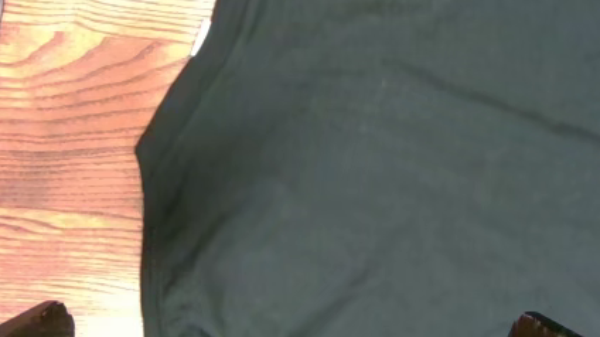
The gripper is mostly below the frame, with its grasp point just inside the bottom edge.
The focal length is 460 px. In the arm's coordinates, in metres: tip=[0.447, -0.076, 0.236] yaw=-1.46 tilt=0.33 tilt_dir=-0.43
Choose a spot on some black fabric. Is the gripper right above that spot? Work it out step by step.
Black fabric: at (440, 150)
Going straight down, the gripper lands at: (233, 153)
Error right in the picture ~ 0.158 m
Error up in the picture ~ 0.001 m
Picture right, in the arm's axes = (cos(yaw), sin(yaw)) = (cos(-1.46), sin(-1.46)) = (0.111, -0.994)
Picture up, in the arm's axes = (-sin(yaw), cos(yaw)) = (0.994, 0.111)
Move = error right * picture right + error up * picture up = 0.158 * (0.111, -0.994) + 0.001 * (0.994, 0.111) = (0.019, -0.157) m
Target = tip + move = (0.447, -0.076) + (0.019, -0.157) = (0.466, -0.233) m
Distance to move = sqrt(0.019**2 + (-0.157)**2) = 0.158 m
Lined up (within 0.02 m)? 0.158 >= 0.02, so no
